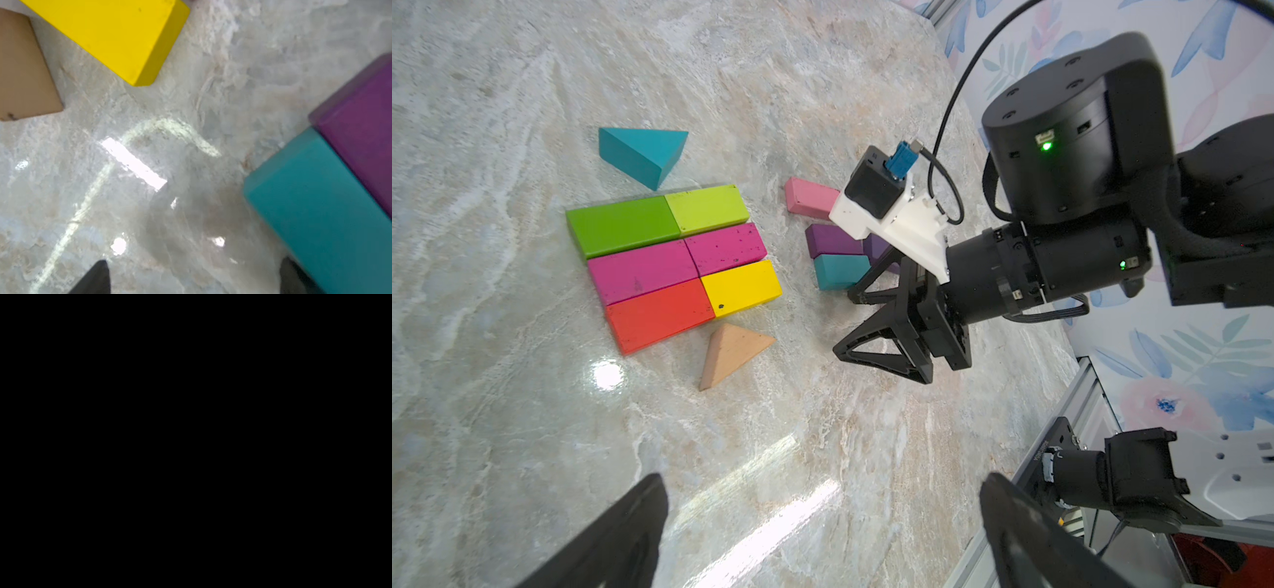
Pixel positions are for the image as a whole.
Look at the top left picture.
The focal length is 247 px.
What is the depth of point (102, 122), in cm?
10.6
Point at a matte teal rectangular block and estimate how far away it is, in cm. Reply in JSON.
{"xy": [342, 232], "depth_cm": 7.4}
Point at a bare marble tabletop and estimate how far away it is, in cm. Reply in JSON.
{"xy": [13, 201], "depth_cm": 12.6}
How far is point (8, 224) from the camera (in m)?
0.130
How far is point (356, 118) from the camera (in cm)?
6.9
